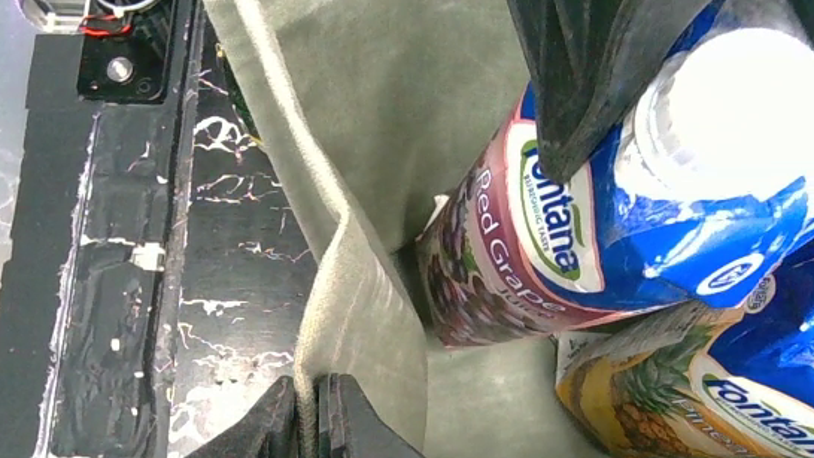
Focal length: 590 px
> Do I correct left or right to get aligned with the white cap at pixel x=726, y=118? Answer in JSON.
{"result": "right"}
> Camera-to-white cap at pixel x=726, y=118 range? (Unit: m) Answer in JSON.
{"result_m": 0.118}
